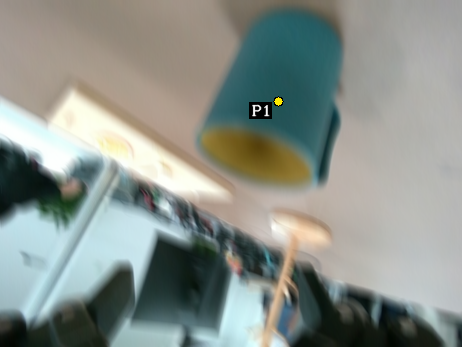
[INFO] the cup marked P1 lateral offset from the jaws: 36 millimeters to the right
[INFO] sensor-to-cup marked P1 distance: 158 millimeters
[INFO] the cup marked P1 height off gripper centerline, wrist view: 105 millimeters up
